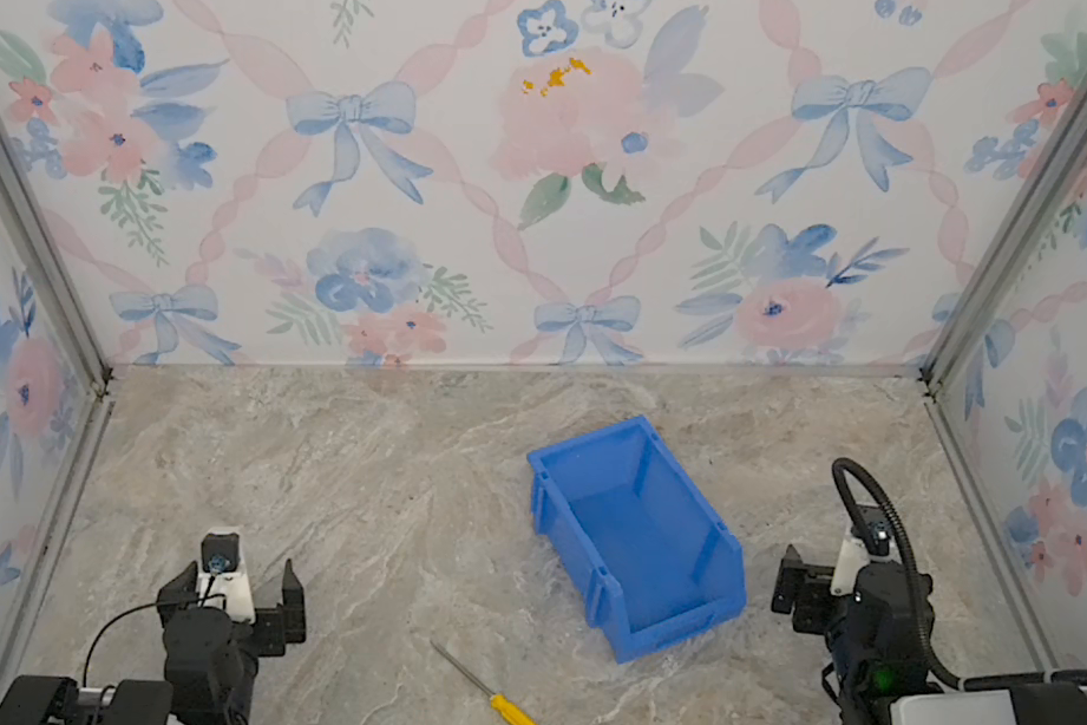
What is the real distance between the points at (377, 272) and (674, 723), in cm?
65.4
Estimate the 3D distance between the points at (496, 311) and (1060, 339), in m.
0.67
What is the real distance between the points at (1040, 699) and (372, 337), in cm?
90.3
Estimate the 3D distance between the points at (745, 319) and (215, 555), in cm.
77.9
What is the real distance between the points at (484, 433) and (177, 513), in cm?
39.8
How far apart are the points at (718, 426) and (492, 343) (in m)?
0.33
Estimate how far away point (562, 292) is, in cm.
117.0
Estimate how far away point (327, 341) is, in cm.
122.8
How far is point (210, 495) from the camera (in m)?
1.10
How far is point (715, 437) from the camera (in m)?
1.16
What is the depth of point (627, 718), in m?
0.91
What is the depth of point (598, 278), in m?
1.15
